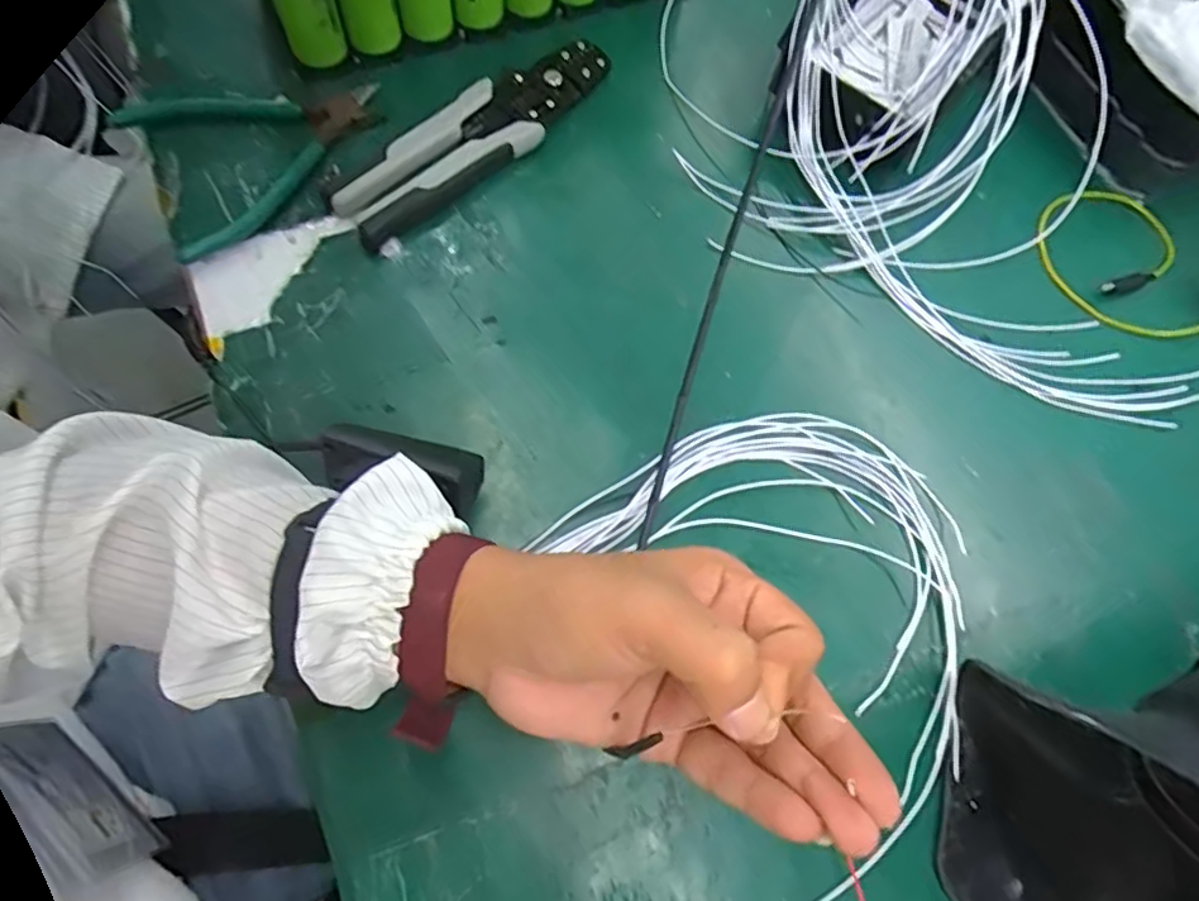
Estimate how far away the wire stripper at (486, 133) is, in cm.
42.6
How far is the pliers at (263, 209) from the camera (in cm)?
40.9
